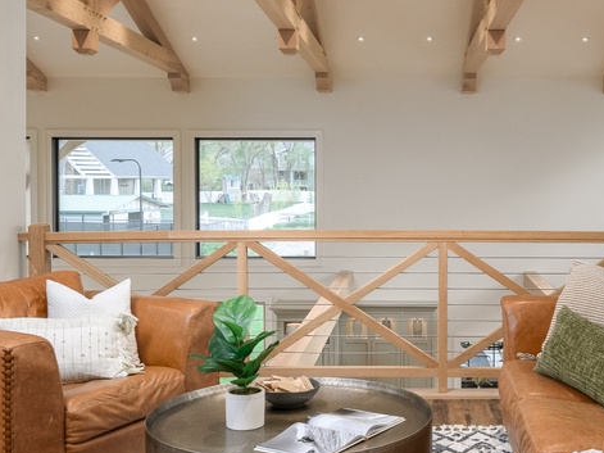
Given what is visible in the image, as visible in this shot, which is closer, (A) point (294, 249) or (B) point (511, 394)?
(B) point (511, 394)

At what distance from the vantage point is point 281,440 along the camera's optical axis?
2.19m

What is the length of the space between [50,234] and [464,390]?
2429mm

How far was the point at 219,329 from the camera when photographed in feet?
7.67

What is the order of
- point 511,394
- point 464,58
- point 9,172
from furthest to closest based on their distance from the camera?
point 464,58, point 9,172, point 511,394

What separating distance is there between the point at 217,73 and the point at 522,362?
556cm

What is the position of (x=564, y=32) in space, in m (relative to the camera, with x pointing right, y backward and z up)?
(2.38, -6.86, 1.76)

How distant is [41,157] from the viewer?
27.3 ft

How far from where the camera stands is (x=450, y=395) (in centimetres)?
430

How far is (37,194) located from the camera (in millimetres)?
8332

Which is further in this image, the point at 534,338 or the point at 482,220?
the point at 482,220

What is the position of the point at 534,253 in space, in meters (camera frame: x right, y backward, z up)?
(2.35, -7.67, -0.27)

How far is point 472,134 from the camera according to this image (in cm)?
765

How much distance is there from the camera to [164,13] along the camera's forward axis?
7.17 m

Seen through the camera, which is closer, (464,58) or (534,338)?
(534,338)

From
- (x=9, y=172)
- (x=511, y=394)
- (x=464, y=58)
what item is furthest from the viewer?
(x=464, y=58)

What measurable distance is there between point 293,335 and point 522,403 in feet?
5.08

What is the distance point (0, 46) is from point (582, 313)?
10.3ft

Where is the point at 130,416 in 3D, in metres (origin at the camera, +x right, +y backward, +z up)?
(-0.64, -3.09, -0.72)

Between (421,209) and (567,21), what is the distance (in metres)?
2.27

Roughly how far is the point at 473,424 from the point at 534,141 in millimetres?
4489

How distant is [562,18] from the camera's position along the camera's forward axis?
6.69 m

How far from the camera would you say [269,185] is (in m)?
8.13
